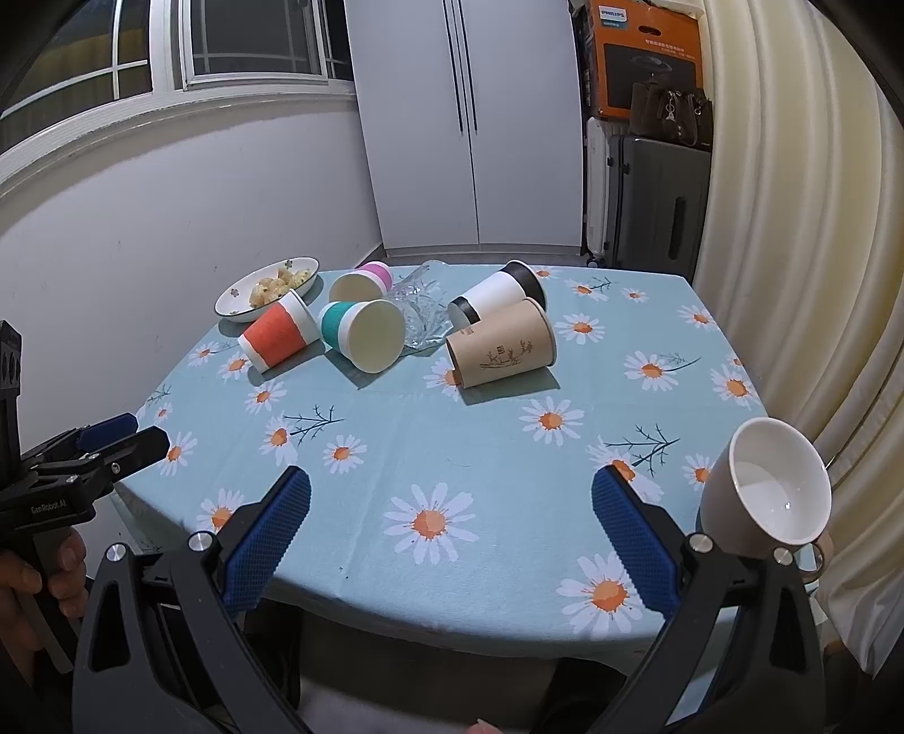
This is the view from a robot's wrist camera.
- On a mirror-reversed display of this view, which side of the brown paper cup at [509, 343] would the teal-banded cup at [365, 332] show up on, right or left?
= right
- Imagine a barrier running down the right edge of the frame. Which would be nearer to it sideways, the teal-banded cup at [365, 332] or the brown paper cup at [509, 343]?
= the brown paper cup
